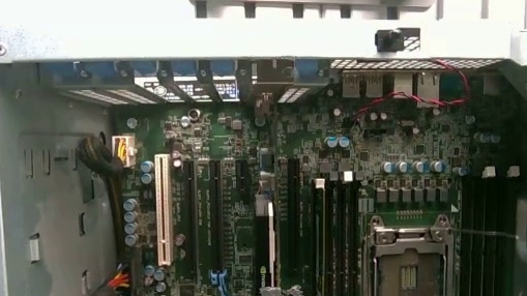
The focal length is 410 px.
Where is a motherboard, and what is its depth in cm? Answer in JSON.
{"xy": [343, 209], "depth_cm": 32.8}
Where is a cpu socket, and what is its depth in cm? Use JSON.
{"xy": [410, 273], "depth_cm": 33.6}
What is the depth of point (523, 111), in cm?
32.1
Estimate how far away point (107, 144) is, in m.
0.311
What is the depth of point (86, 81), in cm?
21.0
